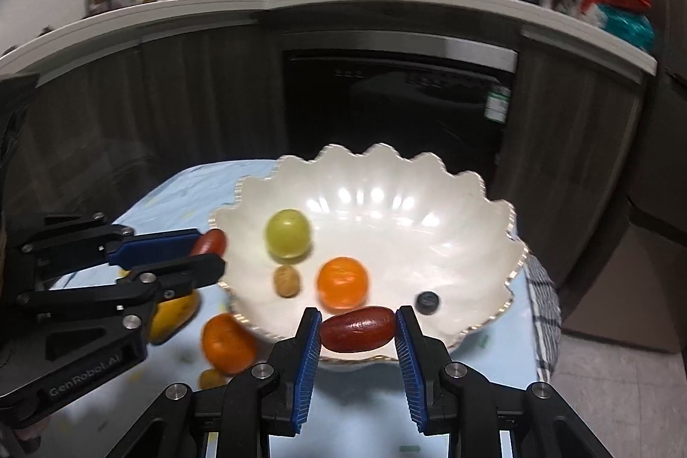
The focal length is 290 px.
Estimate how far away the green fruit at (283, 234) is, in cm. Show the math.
True span ~ 4.5 cm
Endpoints: (264, 234), (310, 234)
Span in pixels = 310 - 264 = 46 px
Distance = focal length * true span / span in pixels = 290 * 4.5 / 46 = 28.4 cm
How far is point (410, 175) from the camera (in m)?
0.350
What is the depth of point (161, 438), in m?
0.048
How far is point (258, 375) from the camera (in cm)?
7.5
